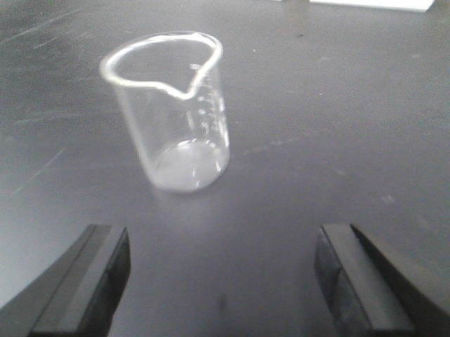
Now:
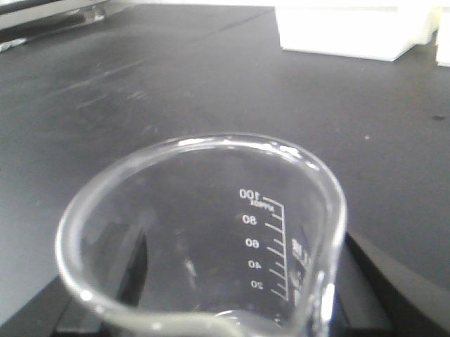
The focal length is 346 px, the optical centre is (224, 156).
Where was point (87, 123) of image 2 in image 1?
[45, 57]
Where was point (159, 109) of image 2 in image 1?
[107, 42]
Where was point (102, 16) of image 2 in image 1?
out of view
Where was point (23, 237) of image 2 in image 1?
[14, 131]
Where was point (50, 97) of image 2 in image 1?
[6, 41]
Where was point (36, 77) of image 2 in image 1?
out of view
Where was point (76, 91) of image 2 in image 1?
[29, 34]
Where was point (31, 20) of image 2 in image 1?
out of view
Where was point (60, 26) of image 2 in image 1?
out of view
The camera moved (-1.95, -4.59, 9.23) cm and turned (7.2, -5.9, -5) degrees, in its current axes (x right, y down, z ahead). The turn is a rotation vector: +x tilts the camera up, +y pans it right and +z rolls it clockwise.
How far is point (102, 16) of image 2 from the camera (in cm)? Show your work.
Match in image 1: out of view, so can't triangulate
Depth ~ 80.2 cm
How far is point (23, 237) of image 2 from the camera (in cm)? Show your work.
Match in image 1: (14, 131)
Lens distortion: small
Corrected for the turn = (14, 131) rotated by (-7.2, 5.9, 5) degrees = (62, 159)
Shift in y = 159 - 237 = -78 px
Pixels from centre = 159 - 156 = 3 px
Depth = (focal length * move down - pixels from centre * move ahead) / shift = (346 * (-4.59) - 3 * 9.23) / (-78) = (-1588.14 - 27.69) / (-78) = -1615.83 / (-78) = 20.7 cm
